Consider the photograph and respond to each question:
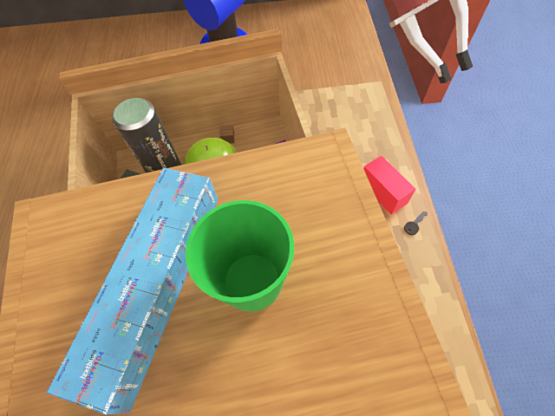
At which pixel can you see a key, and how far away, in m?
[414,224], 0.515 m

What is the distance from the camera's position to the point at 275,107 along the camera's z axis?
0.589m

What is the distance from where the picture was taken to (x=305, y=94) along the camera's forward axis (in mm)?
651

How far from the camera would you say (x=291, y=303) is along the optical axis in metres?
0.293

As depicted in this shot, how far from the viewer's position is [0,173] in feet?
1.967

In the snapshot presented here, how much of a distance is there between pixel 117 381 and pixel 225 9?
568mm

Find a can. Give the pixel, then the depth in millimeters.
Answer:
[145, 134], 449 millimeters

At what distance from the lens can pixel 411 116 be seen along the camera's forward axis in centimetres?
153.8

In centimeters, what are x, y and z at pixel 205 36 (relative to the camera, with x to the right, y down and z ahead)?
(-14.0, -33.0, 69.0)

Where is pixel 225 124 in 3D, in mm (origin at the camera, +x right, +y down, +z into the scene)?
(-87, -139, 594)

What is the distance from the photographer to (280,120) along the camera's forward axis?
0.602 metres

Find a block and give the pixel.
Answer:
[227, 133]

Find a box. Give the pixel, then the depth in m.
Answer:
(134,299), 0.261 m

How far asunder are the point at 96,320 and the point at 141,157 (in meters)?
0.279

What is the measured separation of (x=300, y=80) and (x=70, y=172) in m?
0.428

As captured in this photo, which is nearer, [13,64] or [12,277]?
[12,277]

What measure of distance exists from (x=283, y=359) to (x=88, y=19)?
2.805 ft

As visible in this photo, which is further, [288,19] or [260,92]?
[288,19]

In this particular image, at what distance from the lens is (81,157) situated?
0.449 meters

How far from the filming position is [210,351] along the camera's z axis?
27.9 cm

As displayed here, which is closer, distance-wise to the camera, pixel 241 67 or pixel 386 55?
pixel 241 67
